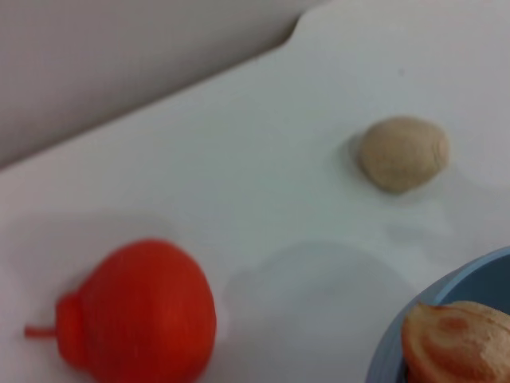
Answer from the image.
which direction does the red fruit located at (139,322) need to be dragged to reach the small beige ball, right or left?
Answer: Right
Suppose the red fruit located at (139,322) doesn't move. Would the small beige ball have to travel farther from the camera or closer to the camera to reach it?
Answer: Closer
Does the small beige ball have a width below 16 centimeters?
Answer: Yes
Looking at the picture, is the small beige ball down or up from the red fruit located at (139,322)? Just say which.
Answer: Up
